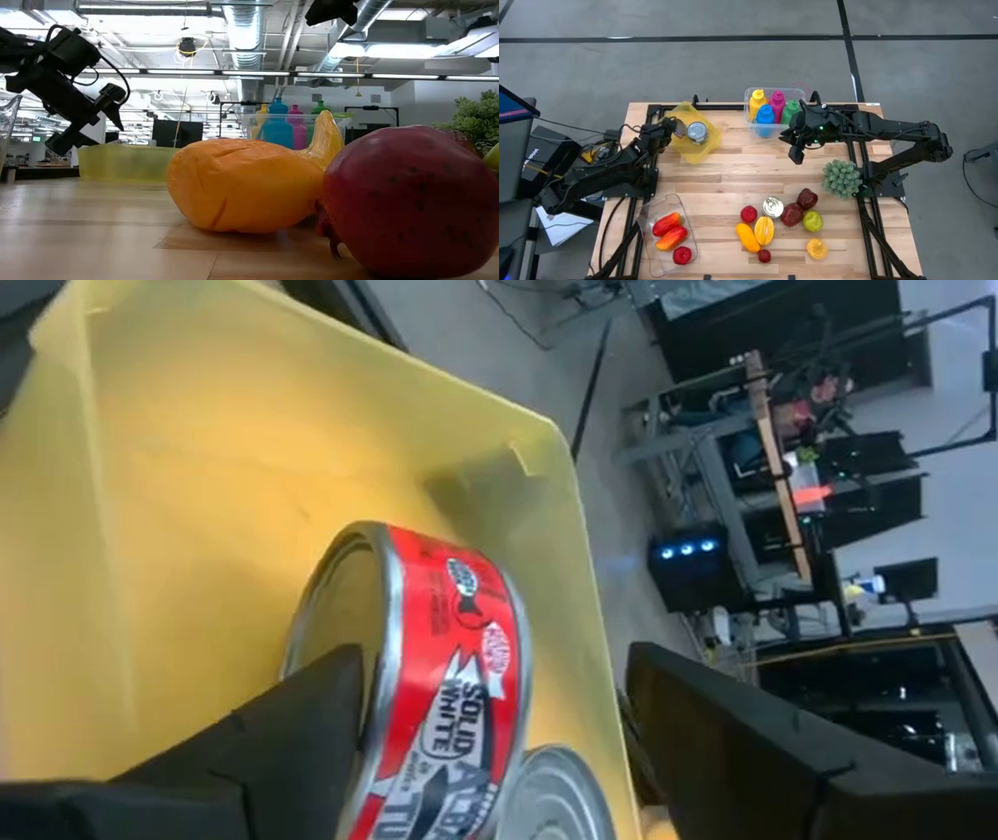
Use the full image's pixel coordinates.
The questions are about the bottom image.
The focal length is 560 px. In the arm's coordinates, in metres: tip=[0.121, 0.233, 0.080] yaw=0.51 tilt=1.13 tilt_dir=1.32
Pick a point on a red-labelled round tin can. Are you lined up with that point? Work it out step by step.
Red-labelled round tin can: at (423, 712)
Going straight down, the gripper lands at: (471, 671)
Gap right in the image: about -0.008 m
Gap up in the image: about -0.009 m
Image right, in the arm's axes = (cos(yaw), sin(yaw)) = (cos(0.51), sin(0.51)) = (0.873, 0.488)
Image up, in the arm's axes = (-sin(yaw), cos(yaw)) = (-0.488, 0.873)
Move = gap right * image right + gap up * image up = -0.008 * (0.873, 0.488) + (-0.009) * (-0.488, 0.873) = (-0.003, -0.012) m
Goal = tip + move = (0.121, 0.233) + (-0.003, -0.012) = (0.118, 0.221) m
Distance to move = sqrt((-0.003)^2 + (-0.012)^2) = 0.012 m
Lined up (within 0.02 m)? 0.012 < 0.02, so yes
